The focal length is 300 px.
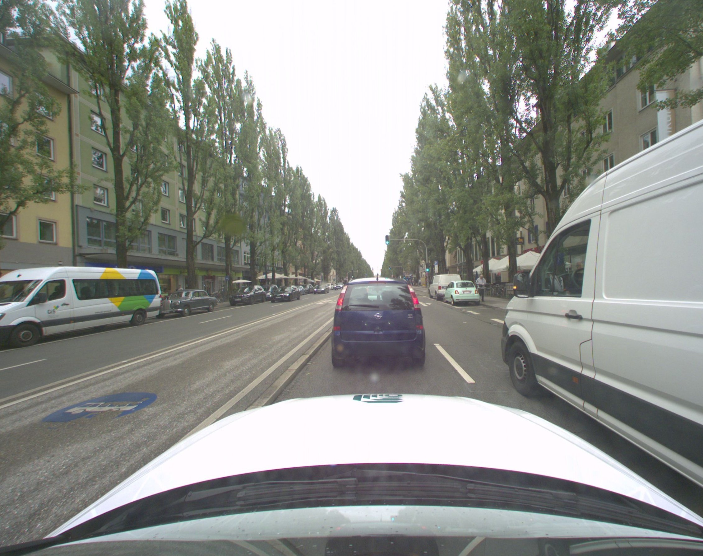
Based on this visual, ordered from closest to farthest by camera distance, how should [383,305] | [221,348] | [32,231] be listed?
[383,305] < [221,348] < [32,231]

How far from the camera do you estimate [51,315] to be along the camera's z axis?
10.8m

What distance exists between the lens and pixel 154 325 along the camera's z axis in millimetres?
14064

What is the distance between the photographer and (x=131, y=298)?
14068 millimetres

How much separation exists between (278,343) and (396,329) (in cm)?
345

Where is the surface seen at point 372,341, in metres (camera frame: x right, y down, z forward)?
(0.37, 1.04, 4.98)

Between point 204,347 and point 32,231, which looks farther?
point 32,231

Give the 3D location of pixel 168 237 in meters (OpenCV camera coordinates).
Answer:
(-19.59, -4.33, 34.39)

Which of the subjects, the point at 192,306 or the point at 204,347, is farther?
the point at 192,306

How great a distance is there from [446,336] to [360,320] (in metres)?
3.83

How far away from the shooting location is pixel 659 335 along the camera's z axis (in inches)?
71.2

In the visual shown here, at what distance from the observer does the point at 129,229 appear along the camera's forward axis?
2018 cm

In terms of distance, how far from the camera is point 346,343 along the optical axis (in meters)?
5.16

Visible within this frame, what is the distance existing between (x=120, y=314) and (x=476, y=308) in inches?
634

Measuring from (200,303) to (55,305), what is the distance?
27.3 ft

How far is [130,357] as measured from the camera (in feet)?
23.8

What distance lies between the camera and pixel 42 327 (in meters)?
10.5

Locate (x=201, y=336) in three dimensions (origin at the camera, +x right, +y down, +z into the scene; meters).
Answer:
(-4.14, 1.63, 8.80)

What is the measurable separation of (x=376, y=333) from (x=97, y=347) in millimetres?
8548

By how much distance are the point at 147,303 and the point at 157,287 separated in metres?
1.07

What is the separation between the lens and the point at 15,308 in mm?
9870

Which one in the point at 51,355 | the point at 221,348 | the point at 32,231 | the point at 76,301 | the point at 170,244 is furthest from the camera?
the point at 170,244

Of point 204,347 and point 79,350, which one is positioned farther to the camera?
point 79,350
